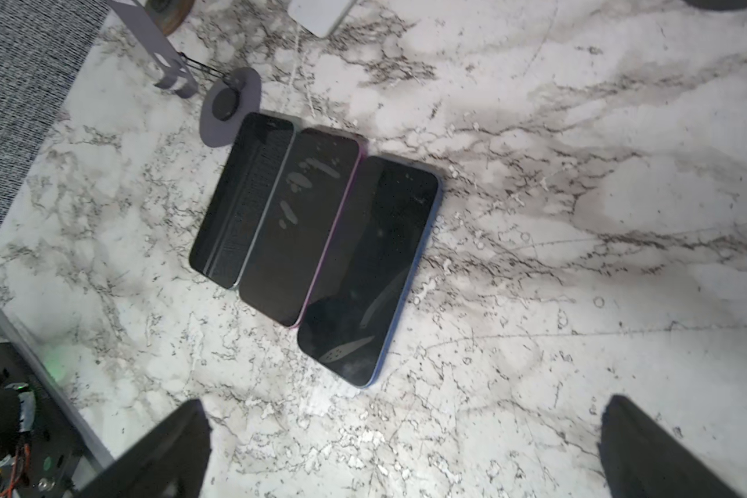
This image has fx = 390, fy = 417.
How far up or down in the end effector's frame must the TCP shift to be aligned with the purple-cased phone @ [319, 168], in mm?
down: 33
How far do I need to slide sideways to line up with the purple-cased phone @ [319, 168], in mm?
left: 61
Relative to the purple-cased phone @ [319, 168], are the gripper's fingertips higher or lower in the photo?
lower
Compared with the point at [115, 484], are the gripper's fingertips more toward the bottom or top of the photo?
top
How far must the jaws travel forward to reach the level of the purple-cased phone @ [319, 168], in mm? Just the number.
235
